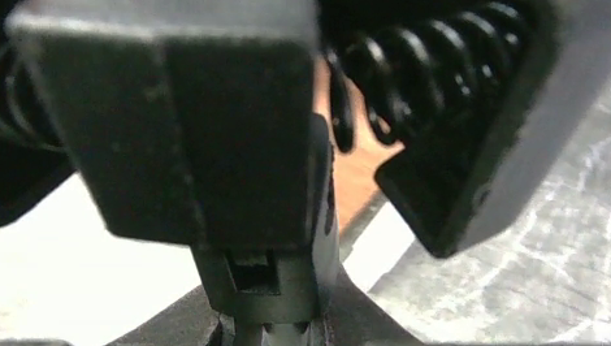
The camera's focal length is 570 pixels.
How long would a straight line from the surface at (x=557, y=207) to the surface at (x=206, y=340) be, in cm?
41.3 cm
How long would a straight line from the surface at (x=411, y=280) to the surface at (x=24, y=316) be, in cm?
28.5 cm
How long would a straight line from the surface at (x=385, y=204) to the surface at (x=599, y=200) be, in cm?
16.8 cm
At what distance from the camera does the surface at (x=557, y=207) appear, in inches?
17.1 in
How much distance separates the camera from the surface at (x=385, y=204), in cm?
44.0 cm
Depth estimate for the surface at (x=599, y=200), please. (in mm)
437 mm
